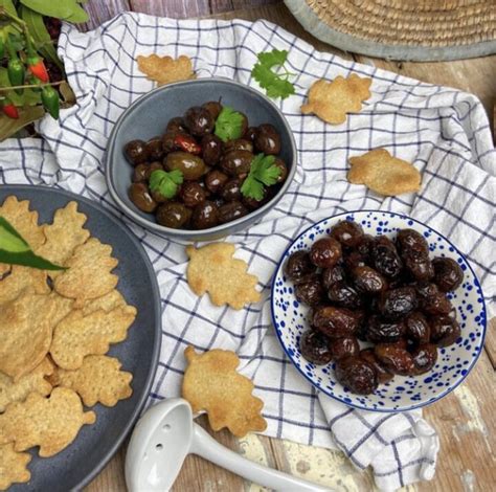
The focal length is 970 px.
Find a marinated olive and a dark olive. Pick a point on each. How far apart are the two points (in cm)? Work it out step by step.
Marinated olive: pixel (356, 375), depth ≈ 54.9 cm
Dark olive: pixel (337, 321), depth ≈ 55.9 cm
Difference in the image plane ≈ 3.1 cm
Depth difference = 55.9 - 54.9 = 1.0 cm
Distance = √(difference in the image plane² + depth difference²) = √(3.1² + 1.0²) = 3.3 cm
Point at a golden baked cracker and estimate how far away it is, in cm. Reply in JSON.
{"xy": [222, 392], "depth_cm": 57.6}
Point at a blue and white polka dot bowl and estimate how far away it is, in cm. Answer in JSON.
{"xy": [400, 384], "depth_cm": 56.9}
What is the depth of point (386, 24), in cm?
70.8
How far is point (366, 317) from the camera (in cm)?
57.9
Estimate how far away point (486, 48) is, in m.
0.718
